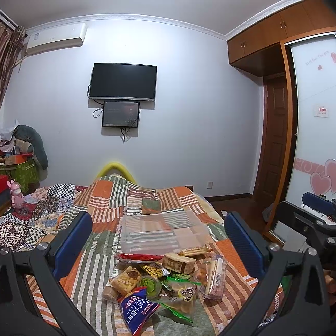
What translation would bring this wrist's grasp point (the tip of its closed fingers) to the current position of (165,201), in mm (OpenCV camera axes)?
(-5, 167, 826)

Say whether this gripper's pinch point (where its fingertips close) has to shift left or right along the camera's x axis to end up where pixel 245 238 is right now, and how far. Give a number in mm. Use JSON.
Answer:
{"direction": "right", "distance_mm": 56}

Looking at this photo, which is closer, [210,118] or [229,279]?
[229,279]

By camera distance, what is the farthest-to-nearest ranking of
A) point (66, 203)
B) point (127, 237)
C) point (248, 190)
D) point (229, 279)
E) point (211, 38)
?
point (248, 190)
point (211, 38)
point (66, 203)
point (127, 237)
point (229, 279)

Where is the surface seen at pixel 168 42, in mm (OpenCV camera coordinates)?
(41, -1605, 1569)

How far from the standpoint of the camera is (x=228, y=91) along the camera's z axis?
1931mm

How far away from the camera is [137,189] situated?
3.646ft

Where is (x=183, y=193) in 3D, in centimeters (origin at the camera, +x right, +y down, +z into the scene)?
(9.8, 16.2, 101.3)

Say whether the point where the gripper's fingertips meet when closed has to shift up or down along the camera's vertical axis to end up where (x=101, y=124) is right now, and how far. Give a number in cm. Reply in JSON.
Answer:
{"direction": "up", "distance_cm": 51.8}

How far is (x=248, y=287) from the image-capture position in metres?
0.261

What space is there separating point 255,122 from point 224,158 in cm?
83.4

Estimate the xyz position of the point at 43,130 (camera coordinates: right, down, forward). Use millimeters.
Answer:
(-1466, -451, 1416)

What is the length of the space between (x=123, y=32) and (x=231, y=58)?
1516 mm

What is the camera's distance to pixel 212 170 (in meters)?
2.141

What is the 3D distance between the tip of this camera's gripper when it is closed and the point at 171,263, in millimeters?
295

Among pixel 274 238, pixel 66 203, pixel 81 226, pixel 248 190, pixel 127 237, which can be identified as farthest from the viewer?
pixel 248 190

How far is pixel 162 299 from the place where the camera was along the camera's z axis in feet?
0.854

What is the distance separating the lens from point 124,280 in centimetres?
27.7

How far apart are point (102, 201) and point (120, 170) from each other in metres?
0.972

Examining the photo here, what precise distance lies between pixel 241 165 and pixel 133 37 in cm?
234.6

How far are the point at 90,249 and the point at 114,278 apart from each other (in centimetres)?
17.2

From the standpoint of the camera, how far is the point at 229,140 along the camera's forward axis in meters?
2.102

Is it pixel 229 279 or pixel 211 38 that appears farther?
pixel 211 38

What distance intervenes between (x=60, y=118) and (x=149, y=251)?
1.766 metres

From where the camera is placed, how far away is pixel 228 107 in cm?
198.6

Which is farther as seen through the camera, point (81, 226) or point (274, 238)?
point (274, 238)

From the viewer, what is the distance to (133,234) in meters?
0.544
